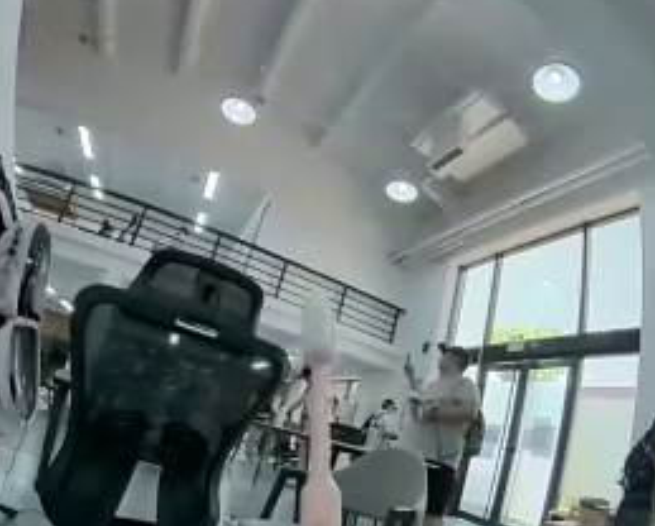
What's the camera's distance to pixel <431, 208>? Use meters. Roughly 7.379 m from the viewpoint.
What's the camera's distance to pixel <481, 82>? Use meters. Roughly 5.142 m from the viewpoint.
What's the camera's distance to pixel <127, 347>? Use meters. Roughly 0.754 m from the viewpoint.
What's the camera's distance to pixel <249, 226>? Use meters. Roughly 7.532 m from the viewpoint.
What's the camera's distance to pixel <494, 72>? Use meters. Roughly 4.937 m from the viewpoint.
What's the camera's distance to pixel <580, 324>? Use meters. Roughly 4.414 m from the viewpoint.
